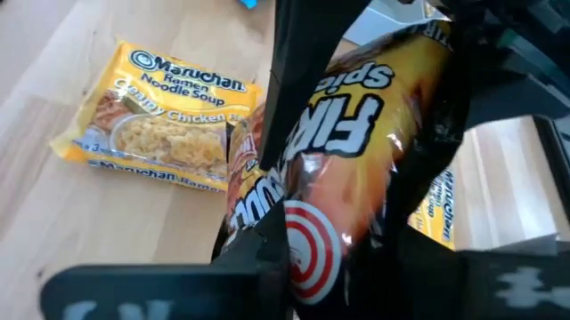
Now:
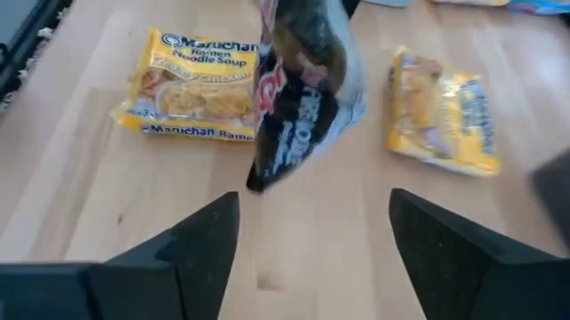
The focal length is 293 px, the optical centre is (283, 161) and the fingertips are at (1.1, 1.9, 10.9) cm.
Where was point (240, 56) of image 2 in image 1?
[219, 93]
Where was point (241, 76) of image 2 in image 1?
[216, 118]
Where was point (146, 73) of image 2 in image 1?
[104, 97]
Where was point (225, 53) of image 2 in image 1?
[203, 87]
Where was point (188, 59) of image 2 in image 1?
[158, 86]
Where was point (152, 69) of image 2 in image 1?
[113, 94]
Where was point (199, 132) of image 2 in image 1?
[158, 175]
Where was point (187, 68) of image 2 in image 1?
[155, 98]
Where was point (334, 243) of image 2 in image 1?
out of view
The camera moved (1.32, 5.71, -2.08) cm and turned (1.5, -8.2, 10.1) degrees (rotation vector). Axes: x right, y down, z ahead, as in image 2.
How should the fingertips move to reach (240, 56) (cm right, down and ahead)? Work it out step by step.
In image 1: (219, 93)
Lens distortion: small
Corrected for the turn = (219, 93) rotated by (-1.5, 8.2, -10.1) degrees = (252, 111)
Disparity in y = 111 - 56 = 55 px
Pixels from centre = 111 - 161 = -50 px
Depth = (focal length * move down - pixels from centre * move ahead) / disparity = (293 * 5.71 - (-50) * (-2.08)) / 55 = (1673.03 - 104) / 55 = 1569.03 / 55 = 28.5 cm
Right of the camera = (x - centre x) * depth / focal length = (240 - 283) * 28.5 / 293 = -4.2 cm
Down from the camera = (y - centre y) * depth / focal length = (56 - 161) * 28.5 / 293 = -10.2 cm
Offset = (right, down, depth) - fingertips = (-4.2, -10.2, 28.5) - (1.1, 1.9, 10.9) = (-5.3, -12.1, 17.6) cm
Would closing now pinch that exact spot? no
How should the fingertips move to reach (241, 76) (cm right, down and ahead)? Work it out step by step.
In image 1: (216, 118)
Lens distortion: small
Corrected for the turn = (216, 118) rotated by (-1.5, 8.2, -10.1) degrees = (253, 135)
Disparity in y = 135 - 76 = 59 px
Pixels from centre = 135 - 161 = -26 px
Depth = (focal length * move down - pixels from centre * move ahead) / disparity = (293 * 5.71 - (-26) * (-2.08)) / 59 = (1673.03 - 54.08) / 59 = 1618.95 / 59 = 27.4 cm
Right of the camera = (x - centre x) * depth / focal length = (241 - 283) * 27.4 / 293 = -3.9 cm
Down from the camera = (y - centre y) * depth / focal length = (76 - 161) * 27.4 / 293 = -7.9 cm
Offset = (right, down, depth) - fingertips = (-3.9, -7.9, 27.4) - (1.1, 1.9, 10.9) = (-5.0, -9.8, 16.5) cm
Would closing now pinch that exact spot? no
